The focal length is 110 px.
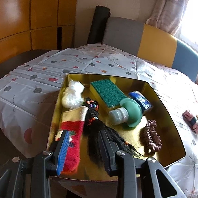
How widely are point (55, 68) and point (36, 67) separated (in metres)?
0.096

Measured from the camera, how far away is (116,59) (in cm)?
59.8

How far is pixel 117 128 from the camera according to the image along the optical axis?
238 millimetres

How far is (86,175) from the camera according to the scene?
0.149m

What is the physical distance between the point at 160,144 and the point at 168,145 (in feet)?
0.138

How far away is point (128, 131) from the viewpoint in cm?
23.7

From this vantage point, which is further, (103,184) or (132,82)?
(132,82)

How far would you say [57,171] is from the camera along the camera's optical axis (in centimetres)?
5.7

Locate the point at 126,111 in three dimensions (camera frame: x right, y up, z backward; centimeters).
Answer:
(6.2, -2.8, -23.2)

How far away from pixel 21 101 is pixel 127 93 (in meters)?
0.341

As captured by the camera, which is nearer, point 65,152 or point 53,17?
point 65,152

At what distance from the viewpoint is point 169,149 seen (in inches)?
7.97

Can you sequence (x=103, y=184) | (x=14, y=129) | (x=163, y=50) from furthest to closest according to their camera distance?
(x=163, y=50) → (x=14, y=129) → (x=103, y=184)

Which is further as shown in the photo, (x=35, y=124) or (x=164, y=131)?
(x=164, y=131)

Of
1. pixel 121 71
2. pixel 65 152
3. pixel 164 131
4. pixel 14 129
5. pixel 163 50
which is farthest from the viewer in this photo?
pixel 163 50

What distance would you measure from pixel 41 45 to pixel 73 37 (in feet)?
2.054

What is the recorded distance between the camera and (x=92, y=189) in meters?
0.139

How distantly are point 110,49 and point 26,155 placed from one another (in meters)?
0.837

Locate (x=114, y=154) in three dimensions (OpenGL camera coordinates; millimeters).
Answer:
(13, -44, -75)

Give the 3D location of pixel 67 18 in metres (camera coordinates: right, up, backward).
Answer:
(-0.337, 1.006, -0.985)

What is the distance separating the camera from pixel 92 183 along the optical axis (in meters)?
0.145

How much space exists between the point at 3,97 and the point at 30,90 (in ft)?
0.351

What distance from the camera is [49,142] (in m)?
0.138
